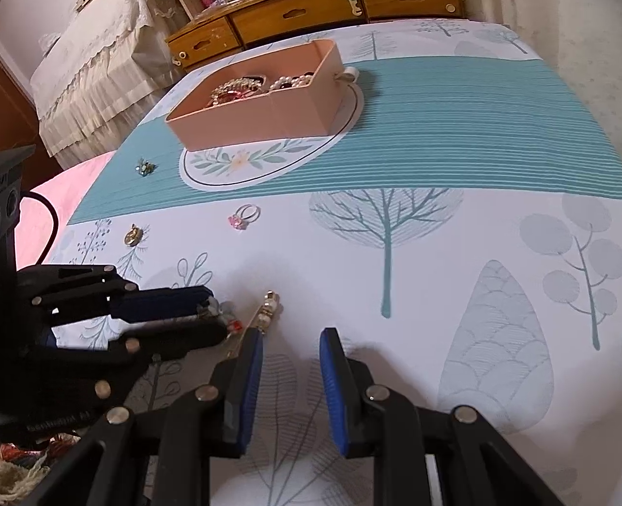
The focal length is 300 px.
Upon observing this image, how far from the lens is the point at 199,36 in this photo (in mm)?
915

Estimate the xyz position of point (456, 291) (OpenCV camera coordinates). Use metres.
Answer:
(0.073, 0.019, 0.135)

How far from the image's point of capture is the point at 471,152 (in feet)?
0.591

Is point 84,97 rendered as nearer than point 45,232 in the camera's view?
No

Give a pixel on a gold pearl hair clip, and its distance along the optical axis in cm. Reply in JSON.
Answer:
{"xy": [262, 315], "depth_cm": 15.7}

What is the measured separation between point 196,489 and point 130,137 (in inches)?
21.69

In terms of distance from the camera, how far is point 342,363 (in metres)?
0.096

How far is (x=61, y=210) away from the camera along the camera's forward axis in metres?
0.715

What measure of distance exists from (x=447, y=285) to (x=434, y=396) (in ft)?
0.181

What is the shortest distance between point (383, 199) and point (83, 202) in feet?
1.438

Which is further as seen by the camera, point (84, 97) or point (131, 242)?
point (84, 97)

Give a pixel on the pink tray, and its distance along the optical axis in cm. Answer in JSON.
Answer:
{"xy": [283, 115], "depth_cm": 22.5}

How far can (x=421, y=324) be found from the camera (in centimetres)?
13.2

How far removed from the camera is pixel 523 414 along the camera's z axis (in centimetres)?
9.2

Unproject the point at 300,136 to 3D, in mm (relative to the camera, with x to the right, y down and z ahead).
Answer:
(-8, -100, 243)

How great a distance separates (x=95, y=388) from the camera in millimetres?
87

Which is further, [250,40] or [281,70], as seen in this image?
[250,40]

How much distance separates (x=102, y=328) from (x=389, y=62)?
0.401m

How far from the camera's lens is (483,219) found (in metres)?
0.151
